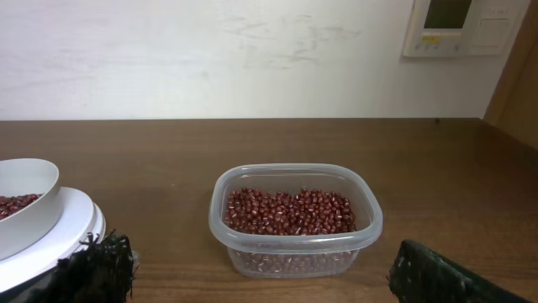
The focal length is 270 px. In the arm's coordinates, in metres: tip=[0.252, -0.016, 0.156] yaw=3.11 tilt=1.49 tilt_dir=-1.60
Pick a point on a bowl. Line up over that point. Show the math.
Bowl: at (320, 255)
Where the gripper would land: below the image
Gap right in the image ≈ 0.048 m
Gap up in the image ≈ 0.103 m
Image right, in the arm's axes = (cos(yaw), sin(yaw)) = (cos(3.11), sin(3.11)) = (-1.000, 0.032)
Image up, in the arm's axes = (-sin(yaw), cos(yaw)) = (-0.032, -1.000)
Move = gap right × image right + gap up × image up = 0.048 × (-1.000, 0.032) + 0.103 × (-0.032, -1.000) = (-0.051, -0.101) m
Target = tip + move = (0.252, -0.016) + (-0.051, -0.101) = (0.201, -0.117) m
Length of the move = √((-0.051)² + (-0.101)²) = 0.113 m
Lined up to begin with (within 0.02 m)? 0.113 ≥ 0.02, so no
